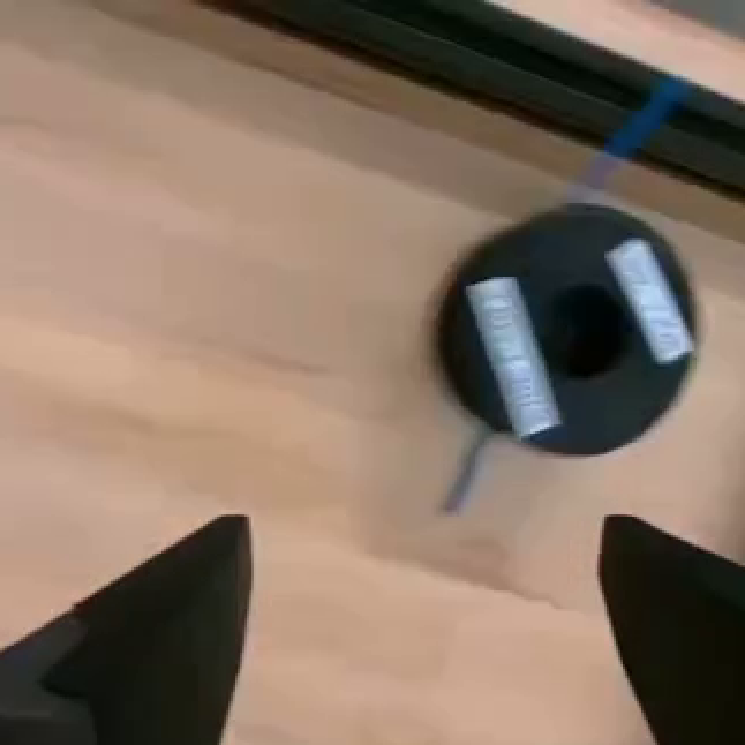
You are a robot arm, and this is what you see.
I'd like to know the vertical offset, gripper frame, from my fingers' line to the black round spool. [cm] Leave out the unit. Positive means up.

+0.6

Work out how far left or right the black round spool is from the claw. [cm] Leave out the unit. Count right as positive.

+4.7

